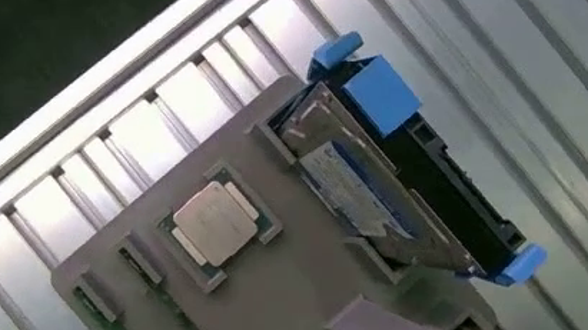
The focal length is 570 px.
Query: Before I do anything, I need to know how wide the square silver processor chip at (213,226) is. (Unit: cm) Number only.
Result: 4.9
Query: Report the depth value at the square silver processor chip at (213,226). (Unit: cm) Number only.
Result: 35.0
